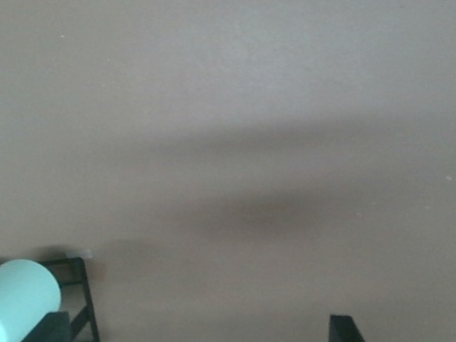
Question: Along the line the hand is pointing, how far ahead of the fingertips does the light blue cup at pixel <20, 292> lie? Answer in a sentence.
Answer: The approach-axis offset between the TCP and the light blue cup at pixel <20, 292> is 23.4 cm.

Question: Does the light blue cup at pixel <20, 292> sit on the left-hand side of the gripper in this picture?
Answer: yep

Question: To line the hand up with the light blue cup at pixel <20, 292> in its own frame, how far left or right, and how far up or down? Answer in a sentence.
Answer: The alignment correction needed for the light blue cup at pixel <20, 292> in the gripper frame is 18.5 cm left and 8.7 cm down.

